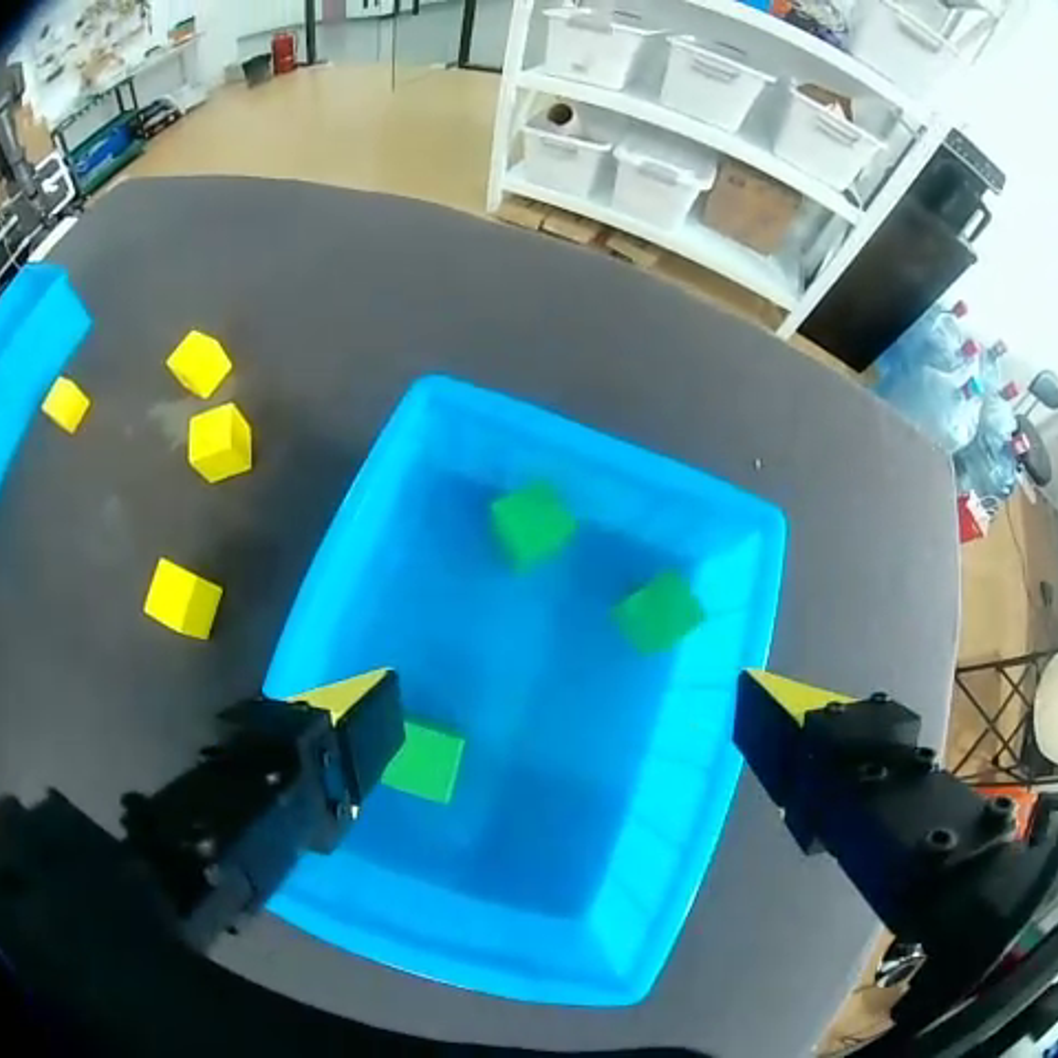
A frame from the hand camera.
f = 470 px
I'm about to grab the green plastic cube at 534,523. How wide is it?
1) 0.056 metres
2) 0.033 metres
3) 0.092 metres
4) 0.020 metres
2)
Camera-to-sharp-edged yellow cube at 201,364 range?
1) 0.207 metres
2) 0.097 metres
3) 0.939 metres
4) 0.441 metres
1)
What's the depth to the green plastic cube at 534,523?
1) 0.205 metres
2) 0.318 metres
1)
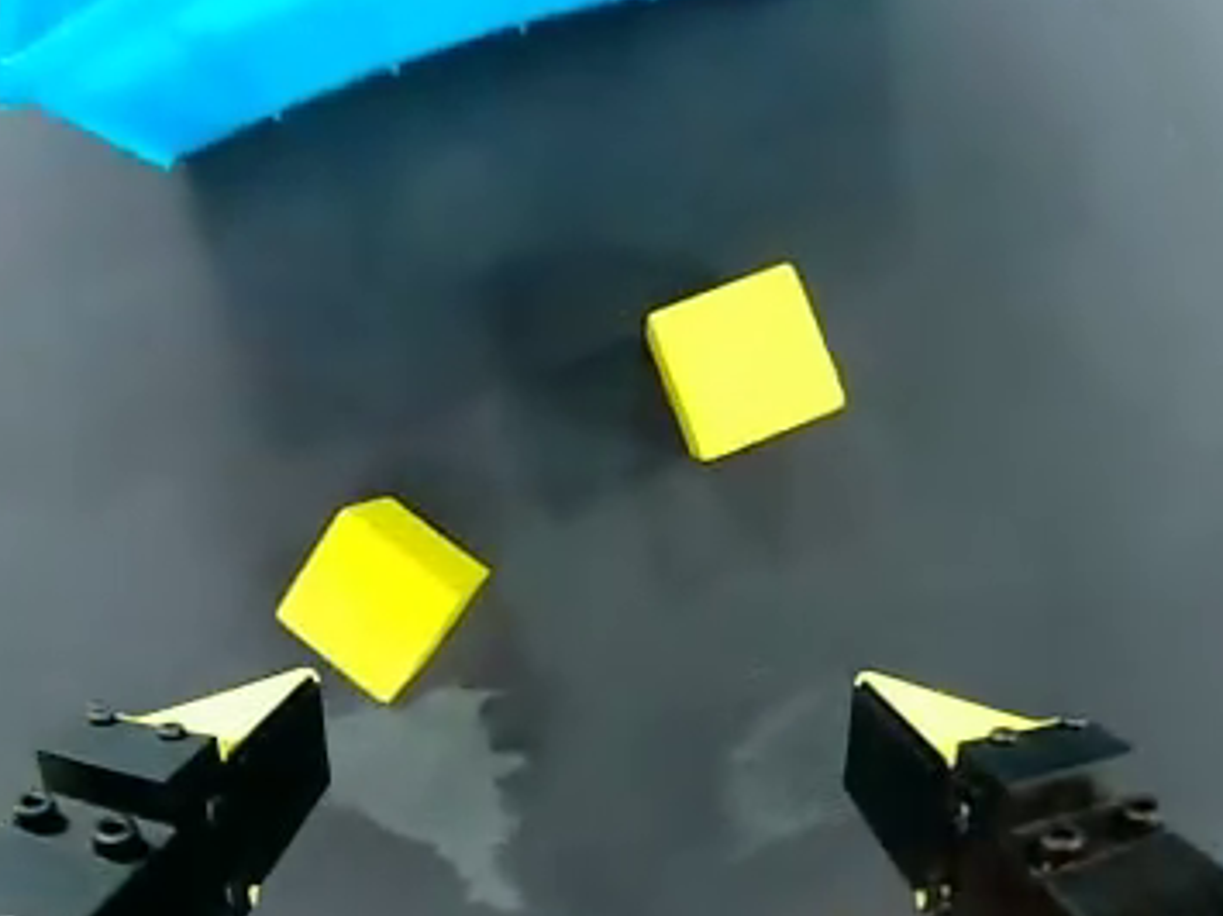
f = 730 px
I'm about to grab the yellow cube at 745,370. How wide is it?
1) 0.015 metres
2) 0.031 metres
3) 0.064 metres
2)
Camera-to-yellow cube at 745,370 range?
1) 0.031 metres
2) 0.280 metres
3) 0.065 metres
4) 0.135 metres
4)
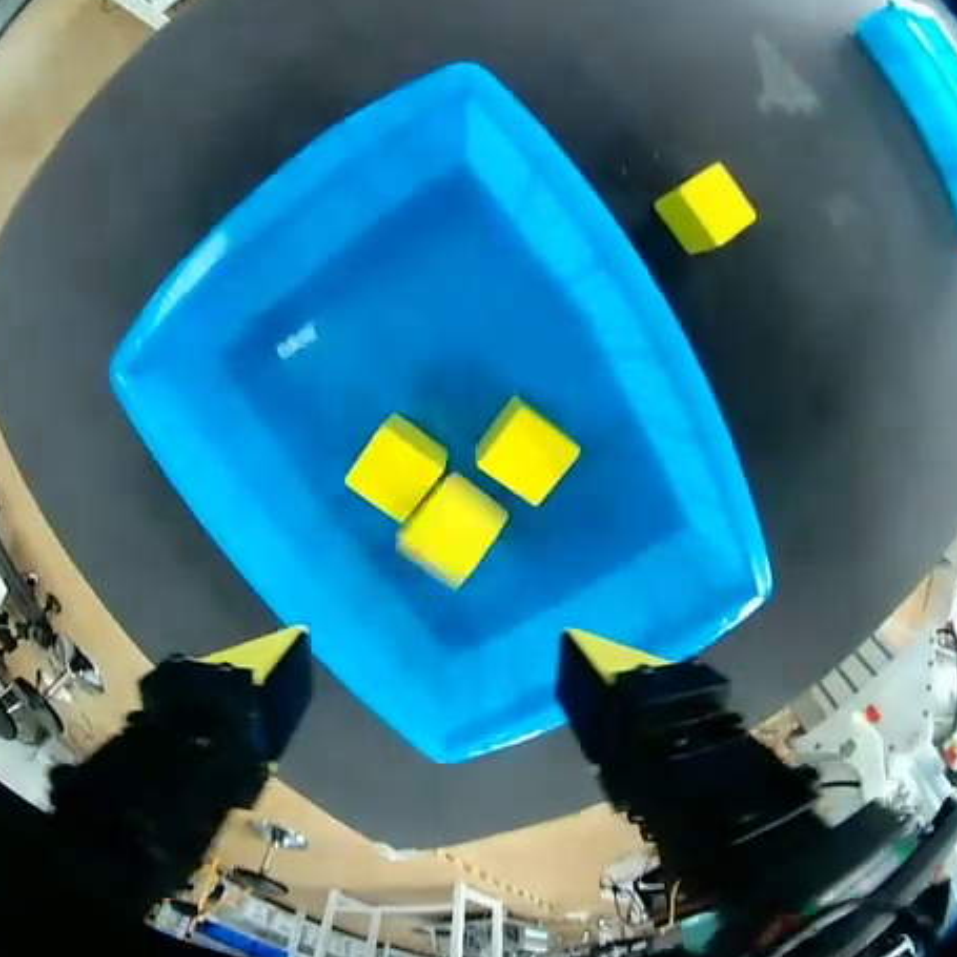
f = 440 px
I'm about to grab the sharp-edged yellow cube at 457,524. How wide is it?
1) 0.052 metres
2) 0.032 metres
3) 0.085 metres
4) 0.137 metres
2)
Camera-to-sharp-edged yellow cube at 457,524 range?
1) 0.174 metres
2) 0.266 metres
1)
